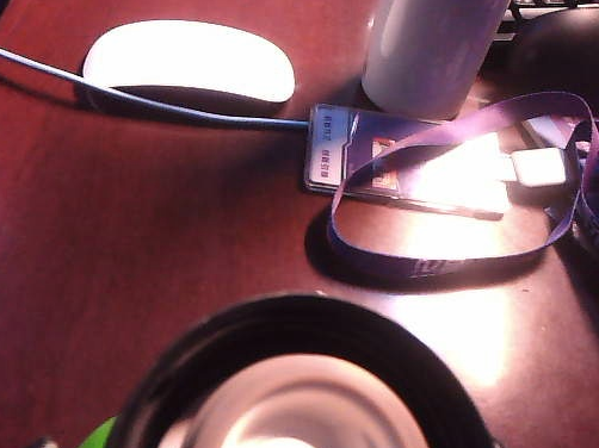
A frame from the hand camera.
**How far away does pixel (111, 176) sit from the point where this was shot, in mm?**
262 mm

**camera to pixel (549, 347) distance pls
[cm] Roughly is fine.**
23 cm

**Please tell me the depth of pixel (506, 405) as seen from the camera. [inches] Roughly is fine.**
8 in

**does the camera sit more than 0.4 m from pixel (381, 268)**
No

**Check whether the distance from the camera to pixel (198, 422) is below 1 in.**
No

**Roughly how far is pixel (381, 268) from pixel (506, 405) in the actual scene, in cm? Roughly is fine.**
7 cm

